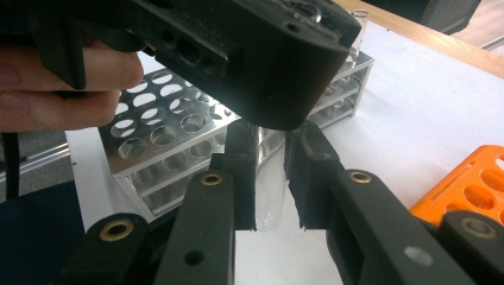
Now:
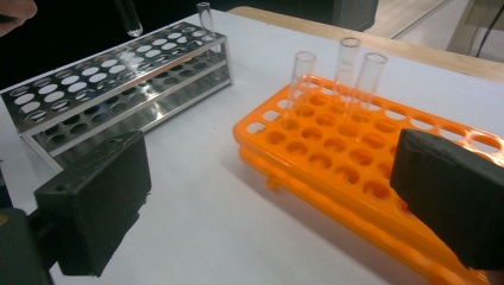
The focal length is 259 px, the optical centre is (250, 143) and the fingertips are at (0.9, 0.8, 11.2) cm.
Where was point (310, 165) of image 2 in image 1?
out of view
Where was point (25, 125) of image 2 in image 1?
[120, 160]
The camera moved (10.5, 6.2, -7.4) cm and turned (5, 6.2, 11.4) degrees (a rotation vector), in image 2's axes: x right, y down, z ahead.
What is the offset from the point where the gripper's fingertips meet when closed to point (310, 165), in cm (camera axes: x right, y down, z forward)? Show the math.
In image 1: out of view, so can't triangulate
Estimated depth ≈ 19.9 cm
Right of the camera = (x - centre x) · depth / focal length = (310 - 250) · 19.9 / 259 = 4.6 cm
Down from the camera = (y - centre y) · depth / focal length = (165 - 143) · 19.9 / 259 = 1.7 cm
From the fingertips = (right, down, depth) - fingertips = (4.6, 1.7, 19.9) - (0.9, 0.8, 11.2) = (3.7, 0.9, 8.7) cm
Is that point where the fingertips would close? no
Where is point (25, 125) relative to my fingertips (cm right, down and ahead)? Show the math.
In image 1: (120, 160)
Lens distortion: small
Without the rotation = (120, 160) rotated by (-5, -6.2, -11.4) degrees = (90, 215)
Parallax in y = 215 - 125 = 90 px
Pixels from centre = 215 - 143 = 72 px
Depth = (focal length · move down - pixels from centre · move ahead) / parallax = (259 · 6.2 - 72 · (-7.4)) / 90 = (1605.8 - (-532.8)) / 90 = 2138.6 / 90 = 23.8 cm
Right of the camera ≈ -21.0 cm
Down from the camera ≈ -1.7 cm
From the fingertips = (right, down, depth) - fingertips = (-21.0, -1.7, 23.8) - (0.9, 0.8, 11.2) = (-21.9, -2.5, 12.6) cm
Is that point where the fingertips would close? no
